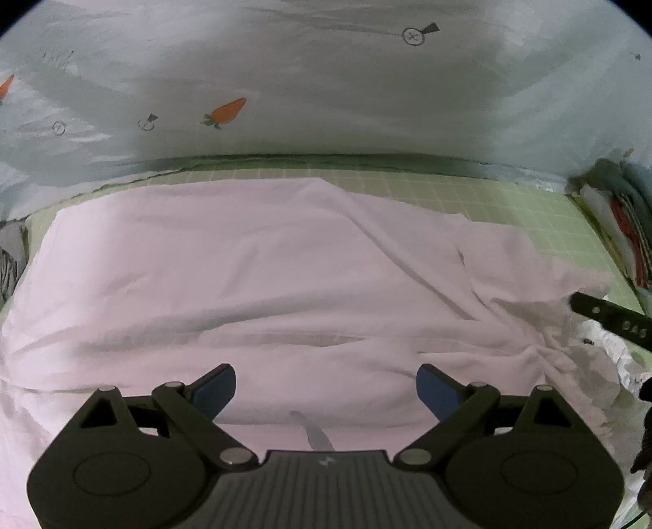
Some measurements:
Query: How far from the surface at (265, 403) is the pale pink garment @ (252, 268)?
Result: 151 mm
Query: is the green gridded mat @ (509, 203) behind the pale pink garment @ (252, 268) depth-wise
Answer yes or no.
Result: yes
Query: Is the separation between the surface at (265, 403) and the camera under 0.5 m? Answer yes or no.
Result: yes
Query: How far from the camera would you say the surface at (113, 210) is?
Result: 378 mm
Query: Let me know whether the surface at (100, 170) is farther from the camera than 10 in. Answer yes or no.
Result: yes
